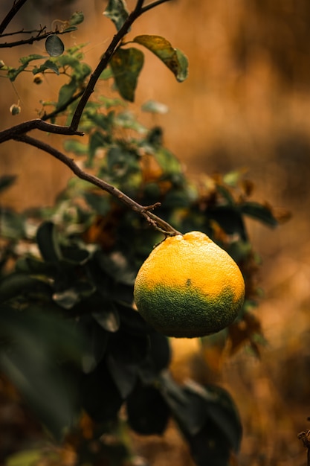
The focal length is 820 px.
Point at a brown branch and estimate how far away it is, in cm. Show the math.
Location: (103, 186)
Edge pixels: (21, 134), (181, 234)
Size in pixels = sqrt((181 - 21)^2 + (234 - 134)^2) = 189 px
Physical size: about 16.5 cm
Distance from the camera = focal length * physical size / size in pixels = 820 * 16.5 / 189 = 71.6 cm
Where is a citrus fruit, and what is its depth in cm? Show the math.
Location: (189, 286)
Edge pixels: (134, 286), (244, 286)
Size in pixels = 244 - 134 = 110 px
Physical size: about 9.3 cm
Distance from the camera = focal length * physical size / size in pixels = 820 * 9.3 / 110 = 69.3 cm
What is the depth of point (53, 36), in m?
0.71
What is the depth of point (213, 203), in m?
1.05
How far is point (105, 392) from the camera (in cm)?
91.8
